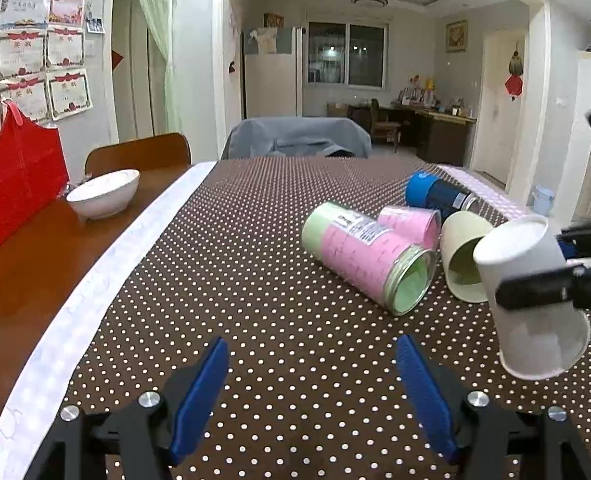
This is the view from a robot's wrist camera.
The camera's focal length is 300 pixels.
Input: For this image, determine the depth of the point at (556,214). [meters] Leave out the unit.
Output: 2.35
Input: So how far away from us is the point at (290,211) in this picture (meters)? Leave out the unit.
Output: 0.46
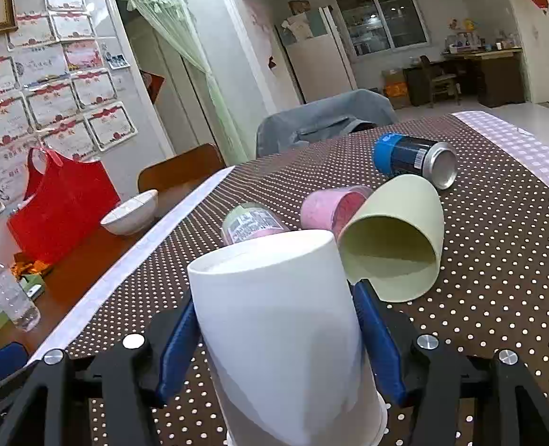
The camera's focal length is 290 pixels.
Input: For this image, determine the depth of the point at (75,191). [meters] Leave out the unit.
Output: 0.81
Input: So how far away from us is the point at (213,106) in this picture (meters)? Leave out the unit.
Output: 2.28
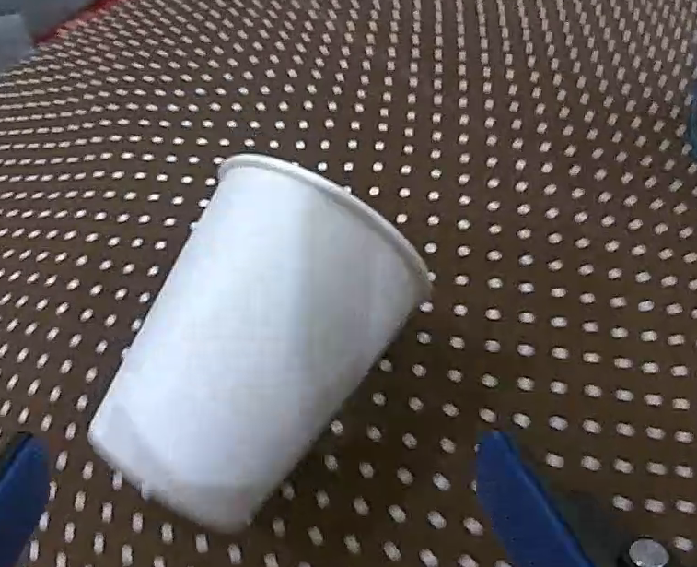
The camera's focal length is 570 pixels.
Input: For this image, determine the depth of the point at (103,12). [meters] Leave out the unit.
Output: 0.32
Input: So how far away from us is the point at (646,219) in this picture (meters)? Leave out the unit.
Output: 0.19
